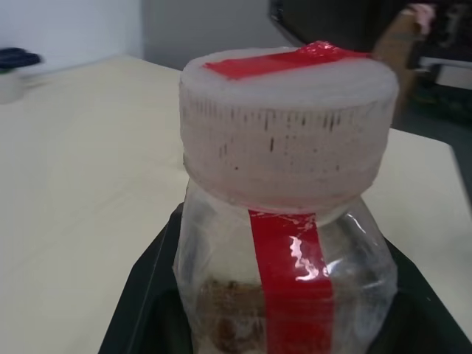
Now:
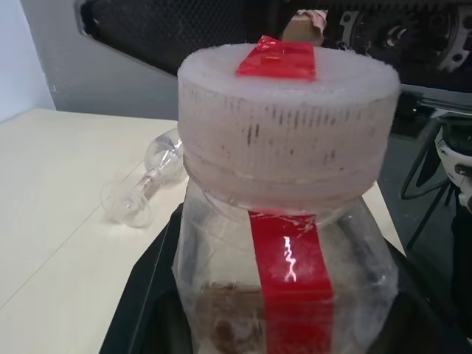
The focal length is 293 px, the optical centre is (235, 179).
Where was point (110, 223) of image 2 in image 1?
[180, 169]
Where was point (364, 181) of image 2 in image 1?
on the gripper
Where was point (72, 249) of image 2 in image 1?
[144, 184]
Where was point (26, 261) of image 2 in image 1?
[104, 184]
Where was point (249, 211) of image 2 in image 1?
moved
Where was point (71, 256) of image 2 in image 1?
[143, 189]
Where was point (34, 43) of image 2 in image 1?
out of view
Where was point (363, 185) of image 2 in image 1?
on the gripper
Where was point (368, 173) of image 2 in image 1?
on the gripper
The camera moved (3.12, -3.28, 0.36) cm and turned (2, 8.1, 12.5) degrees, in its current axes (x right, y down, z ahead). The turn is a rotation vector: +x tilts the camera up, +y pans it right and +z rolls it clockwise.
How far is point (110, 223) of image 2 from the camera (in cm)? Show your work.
Match in image 1: (180, 169)
Lens distortion: small
Without the rotation = (180, 169) rotated by (-2, -8.1, -12.5) degrees = (136, 196)
Parallax in y = 196 - 223 = -27 px
Pixels from centre = 196 - 179 = 17 px
Depth = (focal length · move down - pixels from centre · move ahead) / parallax = (293 · (-3.28) - 17 · 0.36) / (-27) = (-961.04 - 6.12) / (-27) = -967.16 / (-27) = 35.8 cm
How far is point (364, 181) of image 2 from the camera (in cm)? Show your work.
Match in image 1: it moves with the camera, so can't triangulate
Depth ≈ 6.2 cm
